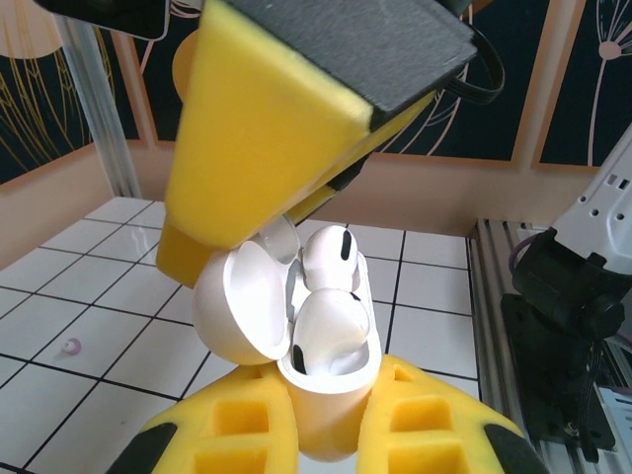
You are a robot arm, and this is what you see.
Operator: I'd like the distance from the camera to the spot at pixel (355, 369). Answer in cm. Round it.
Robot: Roughly 8 cm from the viewpoint.
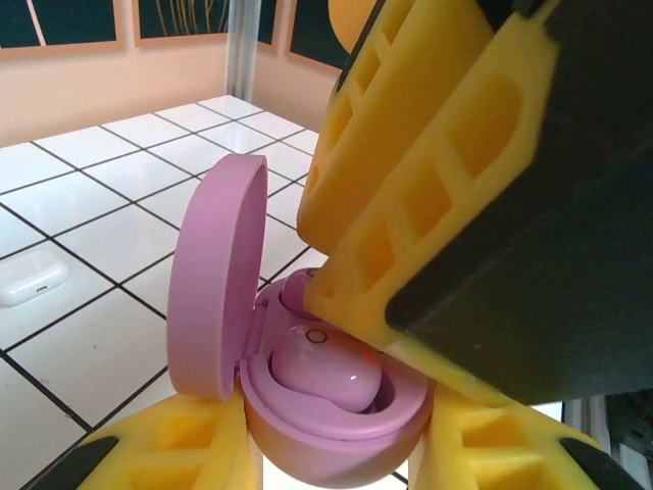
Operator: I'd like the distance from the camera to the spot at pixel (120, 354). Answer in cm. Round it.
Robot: Roughly 32 cm from the viewpoint.
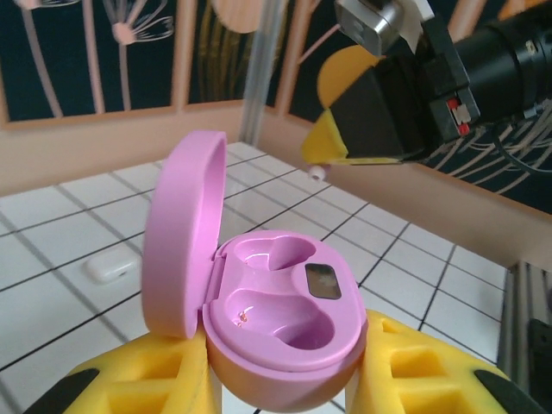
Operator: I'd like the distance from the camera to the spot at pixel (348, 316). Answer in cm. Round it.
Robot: Roughly 8 cm from the viewpoint.
